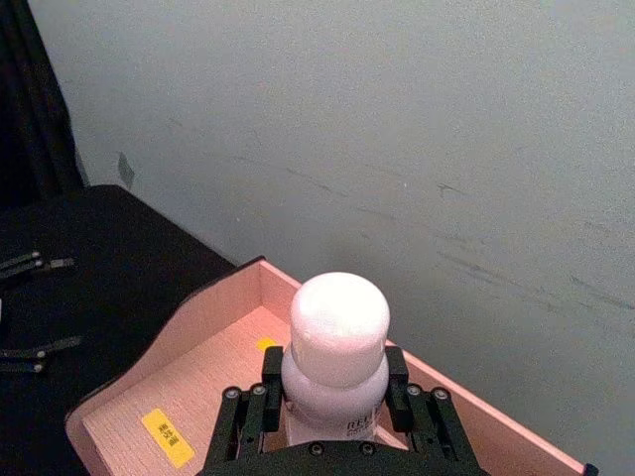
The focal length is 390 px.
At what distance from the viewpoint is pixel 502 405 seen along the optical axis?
35.4 centimetres

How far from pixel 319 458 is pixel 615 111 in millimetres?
240

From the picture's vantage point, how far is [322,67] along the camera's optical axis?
338 mm

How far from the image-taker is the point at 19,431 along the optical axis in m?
0.35

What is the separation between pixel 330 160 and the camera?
0.38 meters

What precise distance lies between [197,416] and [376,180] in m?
0.24

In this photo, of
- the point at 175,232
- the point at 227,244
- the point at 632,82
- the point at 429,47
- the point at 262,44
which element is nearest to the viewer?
the point at 632,82

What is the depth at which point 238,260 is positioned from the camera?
1.903 ft

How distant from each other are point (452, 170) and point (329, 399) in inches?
8.63

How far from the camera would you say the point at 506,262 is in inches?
11.66

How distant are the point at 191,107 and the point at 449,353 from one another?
1.375 ft

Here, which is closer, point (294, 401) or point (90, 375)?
point (294, 401)

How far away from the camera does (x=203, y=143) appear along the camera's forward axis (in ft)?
1.69

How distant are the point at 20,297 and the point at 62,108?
0.49m

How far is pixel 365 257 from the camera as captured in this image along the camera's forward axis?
1.304 feet

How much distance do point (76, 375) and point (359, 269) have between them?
317mm

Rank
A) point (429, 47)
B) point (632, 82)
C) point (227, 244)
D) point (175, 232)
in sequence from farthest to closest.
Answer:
point (175, 232)
point (227, 244)
point (429, 47)
point (632, 82)

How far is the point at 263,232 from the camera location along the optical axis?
50.5 cm

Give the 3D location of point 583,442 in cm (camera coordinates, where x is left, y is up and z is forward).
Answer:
(-21.7, -16.5, 31.3)

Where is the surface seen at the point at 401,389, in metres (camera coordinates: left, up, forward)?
(-0.032, -0.056, 0.144)

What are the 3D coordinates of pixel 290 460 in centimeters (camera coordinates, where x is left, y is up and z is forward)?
(0.6, -5.7, 9.9)

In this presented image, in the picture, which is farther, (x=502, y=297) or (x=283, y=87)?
(x=283, y=87)
